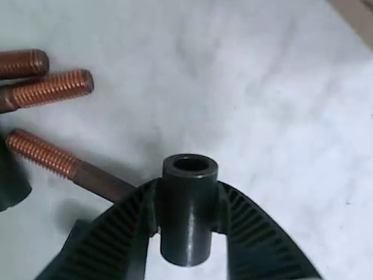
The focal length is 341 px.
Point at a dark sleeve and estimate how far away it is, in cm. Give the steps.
Position in the image: (189, 218)
Edges: (188, 266), (190, 154)
Span in pixels = sqrt((190 - 188)^2 + (266 - 154)^2) = 112 px
True span ≈ 4.1 cm
Distance from the camera = focal length * true span / span in pixels = 341 * 4.1 / 112 = 12.5 cm
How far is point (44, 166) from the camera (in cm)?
13.4
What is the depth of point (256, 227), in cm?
10.3
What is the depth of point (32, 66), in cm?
12.0
